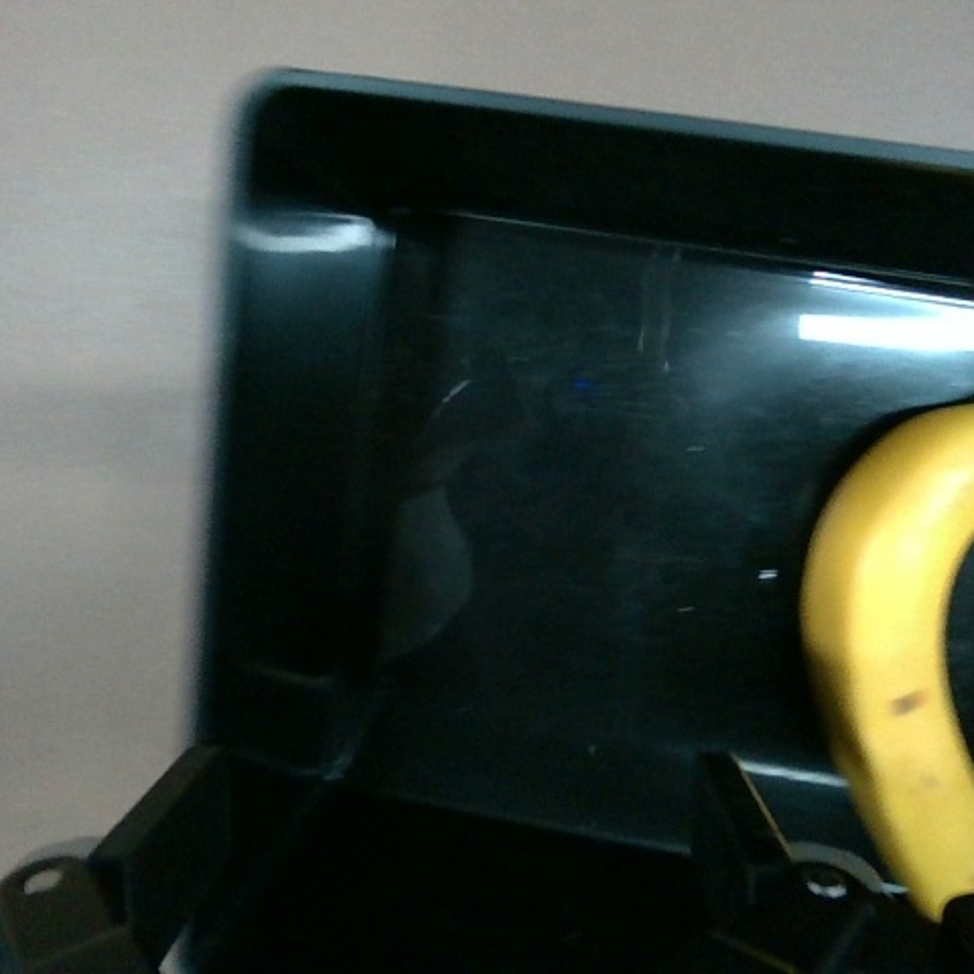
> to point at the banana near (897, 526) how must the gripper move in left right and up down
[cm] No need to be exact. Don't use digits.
Thirteen centimetres to the right, then five centimetres up
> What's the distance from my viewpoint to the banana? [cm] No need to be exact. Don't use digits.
Twenty-three centimetres
